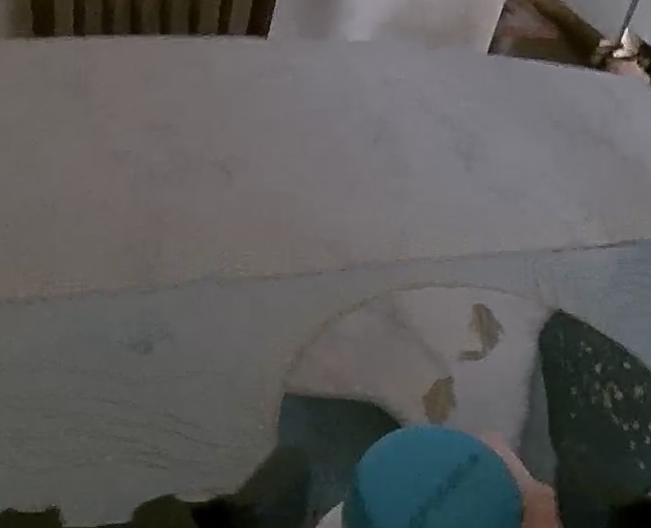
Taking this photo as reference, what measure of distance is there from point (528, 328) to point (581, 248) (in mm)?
108

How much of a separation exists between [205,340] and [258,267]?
0.214 ft

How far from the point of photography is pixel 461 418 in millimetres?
371

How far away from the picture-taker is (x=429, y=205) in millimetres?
505

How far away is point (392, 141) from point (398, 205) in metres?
0.078

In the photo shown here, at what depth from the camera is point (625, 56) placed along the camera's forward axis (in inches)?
102.50

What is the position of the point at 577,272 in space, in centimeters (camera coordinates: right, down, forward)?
(16.8, 0.5, 48.2)

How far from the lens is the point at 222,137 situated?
1.699ft

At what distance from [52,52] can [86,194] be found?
0.193m

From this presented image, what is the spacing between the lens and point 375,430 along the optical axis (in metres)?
0.356

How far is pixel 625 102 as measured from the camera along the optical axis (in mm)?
716

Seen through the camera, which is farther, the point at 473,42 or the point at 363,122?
the point at 473,42

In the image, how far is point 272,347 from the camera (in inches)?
15.10

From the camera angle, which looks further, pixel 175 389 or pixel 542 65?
pixel 542 65

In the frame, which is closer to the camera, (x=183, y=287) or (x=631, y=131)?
(x=183, y=287)

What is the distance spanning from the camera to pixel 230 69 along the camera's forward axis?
0.596 meters

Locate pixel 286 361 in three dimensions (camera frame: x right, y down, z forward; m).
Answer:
(-0.020, 0.049, 0.379)
